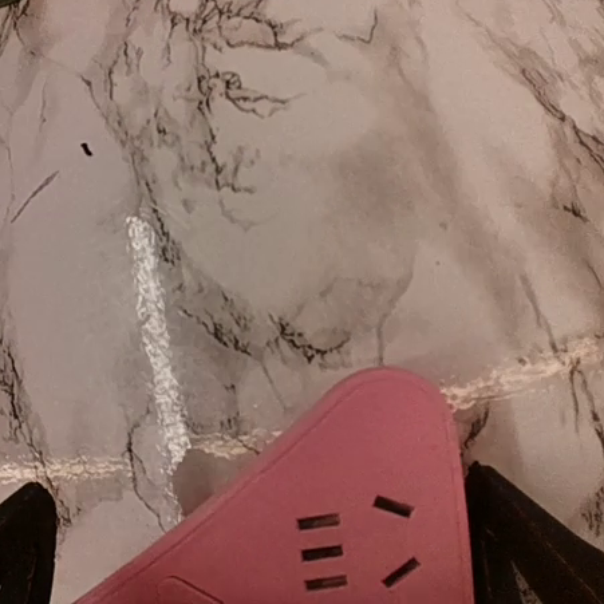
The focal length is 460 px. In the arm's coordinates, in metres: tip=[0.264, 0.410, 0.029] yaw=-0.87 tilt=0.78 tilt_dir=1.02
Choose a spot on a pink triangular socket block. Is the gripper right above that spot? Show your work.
Pink triangular socket block: pixel (347, 513)
Where the gripper would land: (251, 514)
Gap right in the picture ≈ 0.022 m
Gap up in the picture ≈ 0.003 m
Picture right, in the arm's axes = (cos(yaw), sin(yaw)) = (cos(-0.87), sin(-0.87)) = (0.645, -0.764)
Picture up, in the arm's axes = (-sin(yaw), cos(yaw)) = (0.764, 0.645)
Move = gap right × picture right + gap up × picture up = 0.022 × (0.645, -0.764) + 0.003 × (0.764, 0.645) = (0.016, -0.015) m
New position = tip + move = (0.264, 0.410) + (0.016, -0.015) = (0.280, 0.395) m
Distance to move = √(0.016² + (-0.015)²) = 0.022 m
Lined up (within 0.02 m)? 0.022 ≥ 0.02, so no
